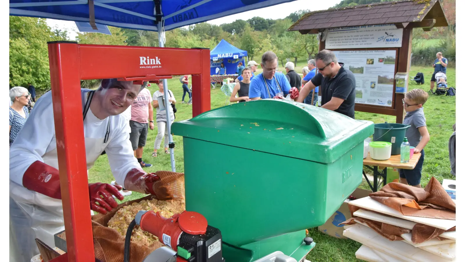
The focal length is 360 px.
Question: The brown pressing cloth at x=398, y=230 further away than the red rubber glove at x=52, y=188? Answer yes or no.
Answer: yes

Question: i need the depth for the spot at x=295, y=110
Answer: ~1.25 metres

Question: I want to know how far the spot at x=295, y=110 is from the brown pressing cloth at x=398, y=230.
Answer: ~1.05 metres

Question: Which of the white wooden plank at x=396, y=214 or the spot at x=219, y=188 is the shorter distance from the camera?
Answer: the spot at x=219, y=188

